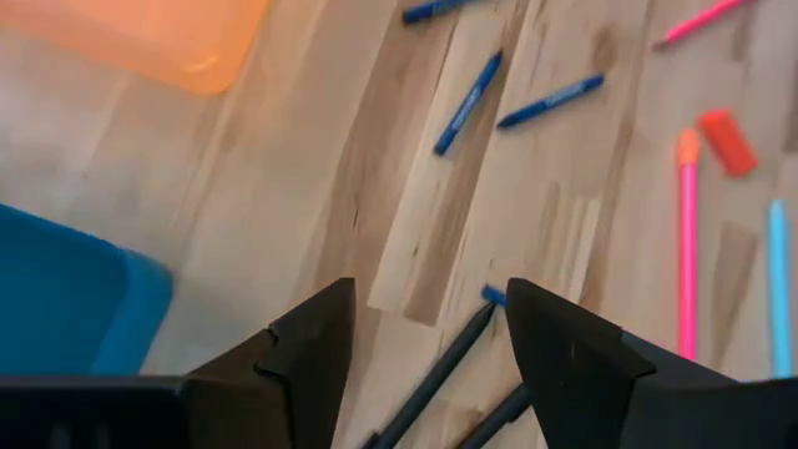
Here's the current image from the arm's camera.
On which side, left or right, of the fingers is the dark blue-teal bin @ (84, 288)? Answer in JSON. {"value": "left"}
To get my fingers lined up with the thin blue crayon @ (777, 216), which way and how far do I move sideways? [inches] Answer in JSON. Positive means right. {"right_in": 10.5}
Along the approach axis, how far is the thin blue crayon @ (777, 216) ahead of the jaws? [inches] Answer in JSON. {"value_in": 7.3}
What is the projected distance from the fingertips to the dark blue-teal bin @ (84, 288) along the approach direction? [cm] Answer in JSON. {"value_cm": 10.0}
